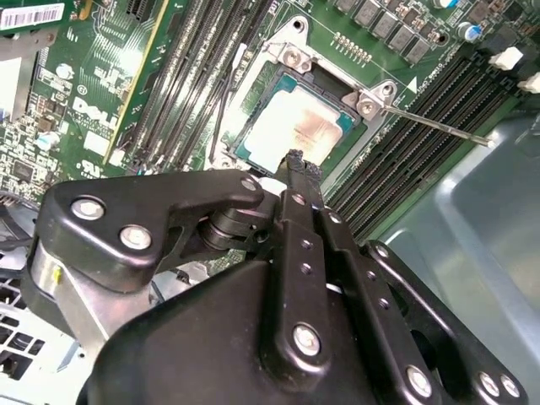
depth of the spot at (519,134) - 17.2 centimeters.
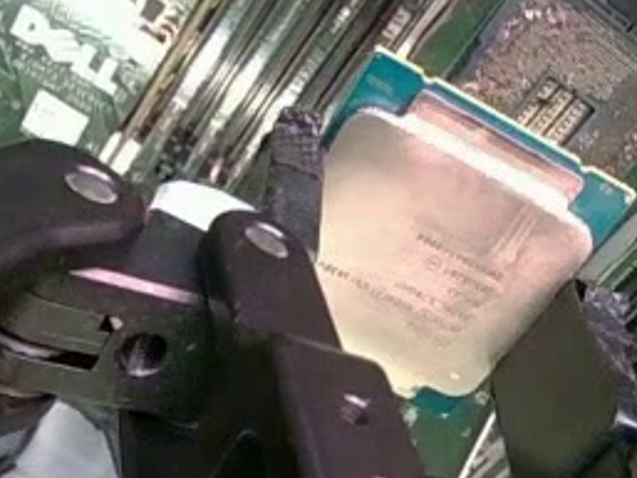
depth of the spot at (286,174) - 13.2 centimeters.
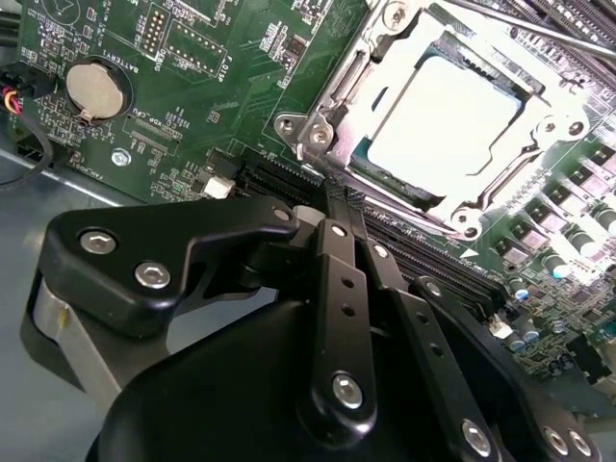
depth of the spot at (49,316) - 7.4 centimeters.
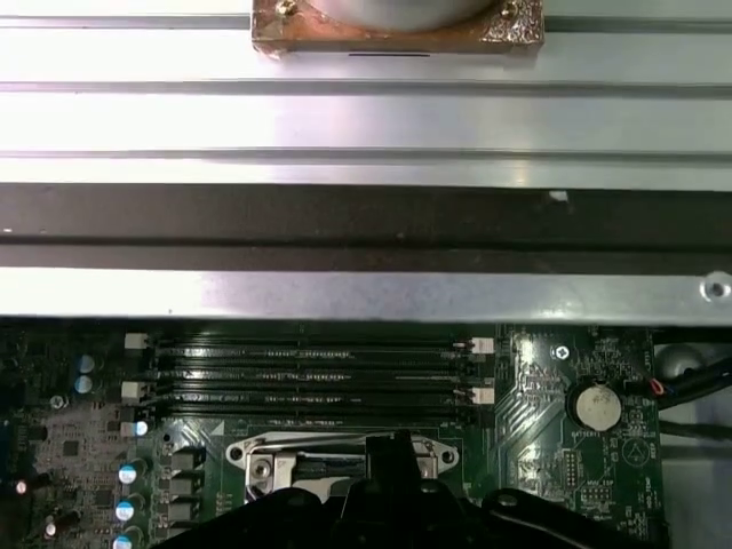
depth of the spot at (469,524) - 9.5 centimeters.
